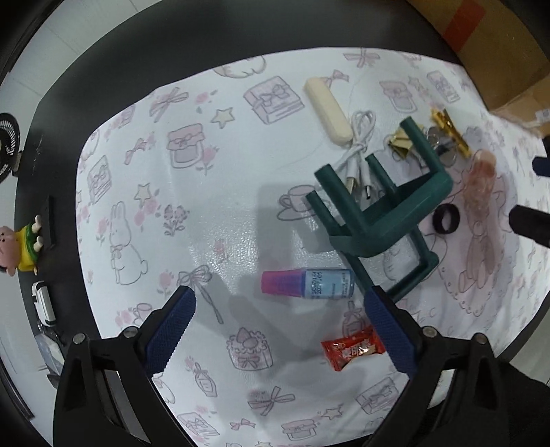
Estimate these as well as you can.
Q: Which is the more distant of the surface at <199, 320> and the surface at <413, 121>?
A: the surface at <199, 320>
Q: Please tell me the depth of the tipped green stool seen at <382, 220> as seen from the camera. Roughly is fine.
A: 7cm
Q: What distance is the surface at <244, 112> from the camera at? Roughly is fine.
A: 14cm
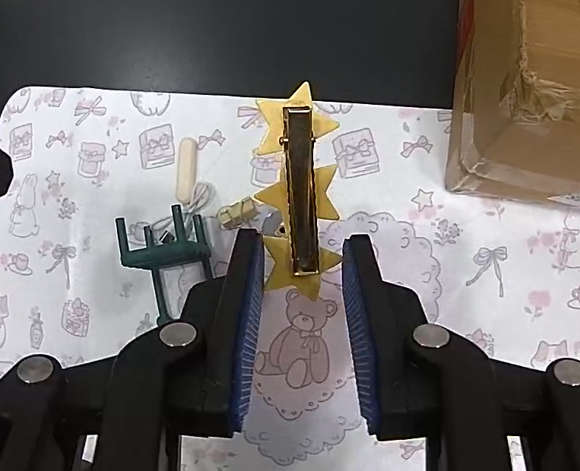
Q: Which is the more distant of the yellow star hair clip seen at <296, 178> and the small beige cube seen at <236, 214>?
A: the small beige cube
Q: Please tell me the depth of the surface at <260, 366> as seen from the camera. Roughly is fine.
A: 40cm
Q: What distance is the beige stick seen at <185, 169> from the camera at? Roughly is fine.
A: 42cm
